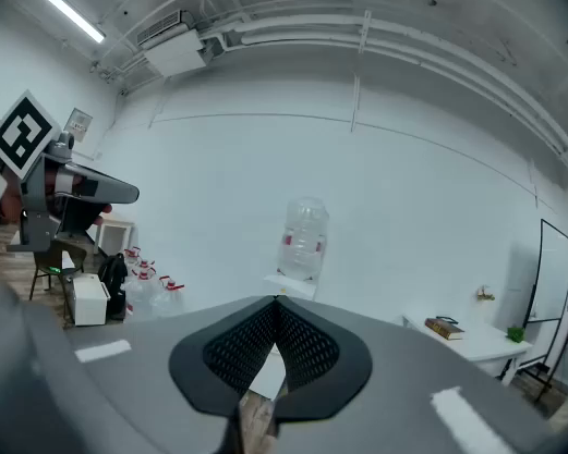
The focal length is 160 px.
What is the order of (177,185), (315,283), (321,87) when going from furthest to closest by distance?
(177,185) → (321,87) → (315,283)

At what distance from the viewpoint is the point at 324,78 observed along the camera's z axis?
1235 mm

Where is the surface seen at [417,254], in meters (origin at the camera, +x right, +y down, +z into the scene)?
(0.941, 0.202, 0.990)

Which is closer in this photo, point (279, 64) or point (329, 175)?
point (329, 175)

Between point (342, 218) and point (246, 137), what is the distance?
3.489 ft

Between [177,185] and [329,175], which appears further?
[177,185]

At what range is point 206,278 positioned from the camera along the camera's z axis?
50.62 inches

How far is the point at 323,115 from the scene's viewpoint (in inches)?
47.31

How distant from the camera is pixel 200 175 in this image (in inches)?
54.59

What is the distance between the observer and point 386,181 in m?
1.070

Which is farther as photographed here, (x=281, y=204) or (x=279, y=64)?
(x=279, y=64)

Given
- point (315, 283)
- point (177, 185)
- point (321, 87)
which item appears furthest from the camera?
point (177, 185)

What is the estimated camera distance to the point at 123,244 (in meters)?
1.428

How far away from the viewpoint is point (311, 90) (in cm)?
124.7

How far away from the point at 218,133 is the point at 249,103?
427 mm

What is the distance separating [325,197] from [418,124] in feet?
3.530

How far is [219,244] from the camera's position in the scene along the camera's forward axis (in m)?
1.283

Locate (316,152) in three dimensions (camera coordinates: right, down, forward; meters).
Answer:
(0.257, -0.570, 1.188)

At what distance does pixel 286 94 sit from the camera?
129.2cm

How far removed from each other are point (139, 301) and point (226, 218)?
96.3cm

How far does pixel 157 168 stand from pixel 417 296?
2749 millimetres

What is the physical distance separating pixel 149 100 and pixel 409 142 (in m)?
3.655

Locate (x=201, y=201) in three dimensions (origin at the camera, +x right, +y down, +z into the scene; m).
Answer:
(-0.739, -0.220, 1.355)
